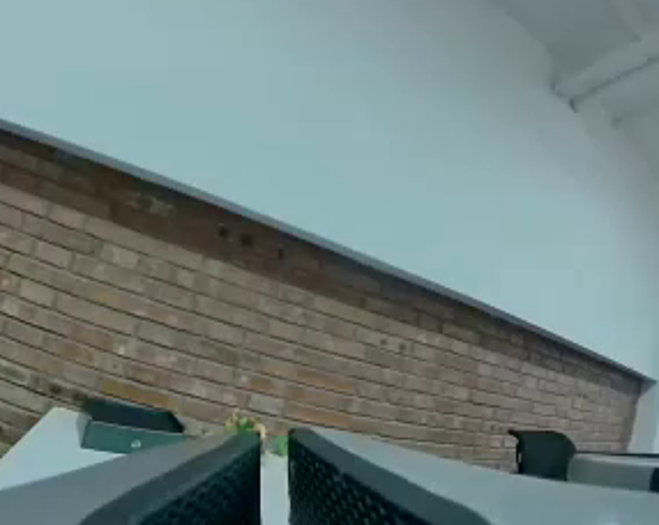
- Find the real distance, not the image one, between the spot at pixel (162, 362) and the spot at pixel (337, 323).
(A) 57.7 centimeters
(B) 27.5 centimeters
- (A)
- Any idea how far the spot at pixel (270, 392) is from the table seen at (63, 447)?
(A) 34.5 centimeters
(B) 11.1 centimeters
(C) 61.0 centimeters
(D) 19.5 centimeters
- (C)
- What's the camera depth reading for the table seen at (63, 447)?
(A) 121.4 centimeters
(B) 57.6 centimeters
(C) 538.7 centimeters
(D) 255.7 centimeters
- (B)
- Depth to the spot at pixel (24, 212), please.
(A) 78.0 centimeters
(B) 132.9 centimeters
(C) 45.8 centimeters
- (A)
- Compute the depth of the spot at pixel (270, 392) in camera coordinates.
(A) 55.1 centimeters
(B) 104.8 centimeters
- (B)
